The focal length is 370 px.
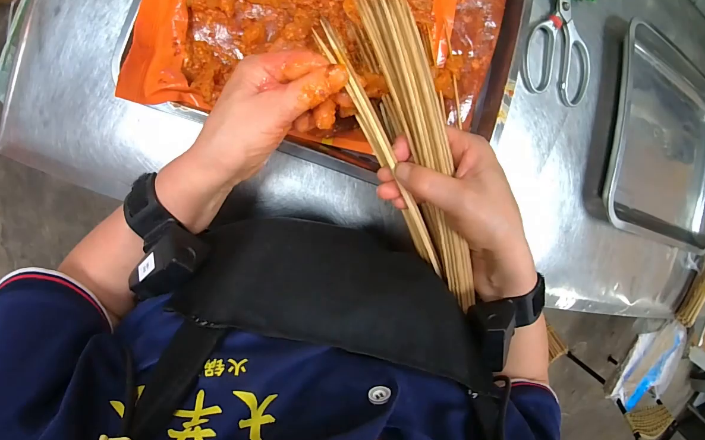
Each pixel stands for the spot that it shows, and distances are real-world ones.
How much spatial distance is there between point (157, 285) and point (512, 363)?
301mm

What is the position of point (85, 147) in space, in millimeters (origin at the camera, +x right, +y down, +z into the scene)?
(-298, -74, 326)

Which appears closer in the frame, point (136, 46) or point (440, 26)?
point (136, 46)

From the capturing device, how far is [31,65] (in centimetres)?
29.2

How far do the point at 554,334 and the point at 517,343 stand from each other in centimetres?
55.5

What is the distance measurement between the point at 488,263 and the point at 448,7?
0.244 metres

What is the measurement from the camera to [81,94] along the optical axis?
0.313 m

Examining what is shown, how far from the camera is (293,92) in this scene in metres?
0.224

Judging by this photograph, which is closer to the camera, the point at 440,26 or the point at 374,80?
the point at 374,80

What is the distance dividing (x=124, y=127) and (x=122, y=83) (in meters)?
0.083

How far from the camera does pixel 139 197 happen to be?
0.747 ft

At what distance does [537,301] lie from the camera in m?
0.280

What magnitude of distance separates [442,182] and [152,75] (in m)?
0.272

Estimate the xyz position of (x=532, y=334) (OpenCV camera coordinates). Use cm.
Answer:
(17.0, 11.1, 30.3)

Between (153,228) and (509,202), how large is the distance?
25.5 cm

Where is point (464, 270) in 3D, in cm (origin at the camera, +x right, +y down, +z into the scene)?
(9.0, 4.2, 28.4)

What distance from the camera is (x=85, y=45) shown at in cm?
30.0

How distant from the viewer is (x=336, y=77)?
0.227 metres

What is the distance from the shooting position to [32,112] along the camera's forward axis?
307 mm

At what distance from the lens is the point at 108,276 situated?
0.233 metres
